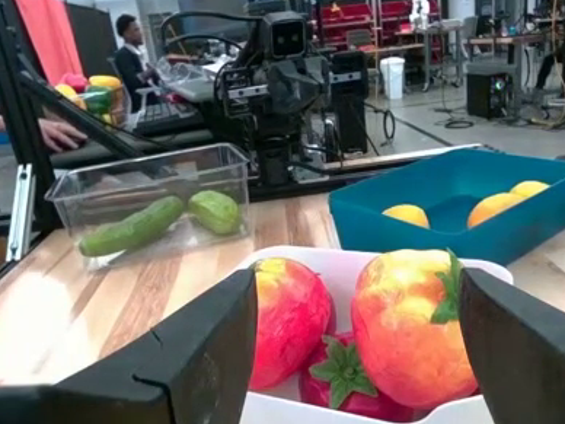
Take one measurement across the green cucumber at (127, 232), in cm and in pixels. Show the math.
Physical span ≈ 13.0 cm
Opposite edges: (81, 254), (182, 208)
Span in the image = √((182 - 81)² + (254 - 208)²) = 111 px
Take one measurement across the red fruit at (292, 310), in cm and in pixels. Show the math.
Physical span ≈ 7.3 cm
Opposite edges: (290, 375), (294, 261)
Span in the image = √((294 - 290)² + (375 - 261)²) = 114 px
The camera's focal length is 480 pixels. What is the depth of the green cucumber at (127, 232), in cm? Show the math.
Distance = focal length · physical span / span in the image = 480 · 13.0 / 111 = 56.2 cm
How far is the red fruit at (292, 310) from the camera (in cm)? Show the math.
Distance = focal length · physical span / span in the image = 480 · 7.3 / 114 = 30.7 cm
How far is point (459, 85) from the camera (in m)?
4.90
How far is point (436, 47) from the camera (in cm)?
481.0
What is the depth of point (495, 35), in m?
4.25
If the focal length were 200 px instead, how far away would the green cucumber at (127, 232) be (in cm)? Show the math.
Distance = focal length · physical span / span in the image = 200 · 13.0 / 111 = 23.4 cm
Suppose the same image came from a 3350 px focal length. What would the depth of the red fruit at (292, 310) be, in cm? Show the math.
Distance = focal length · physical span / span in the image = 3350 · 7.3 / 114 = 214.5 cm
